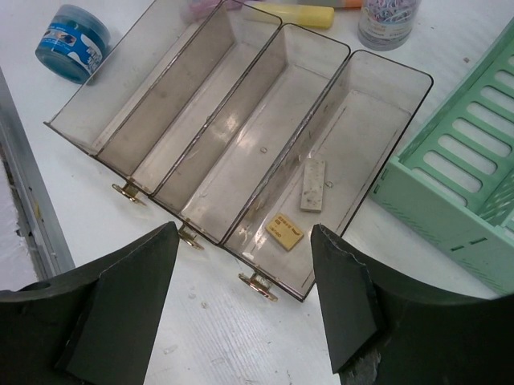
Which side edge, right or left, could the jar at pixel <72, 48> reach with the shorter sideways trip?
(A) left
(B) right
(A)
Measuring the gap starting at the gripper and ending at the jar, which direction would the ruler point, from the camera's view, right or left?
(A) left
(B) right
(A)
If the robot must leave behind whichever item appears nearer the bottom of the photo, which of the small speckled white eraser block at pixel <311, 204> or the jar does it take?
(A) the small speckled white eraser block
(B) the jar
(B)
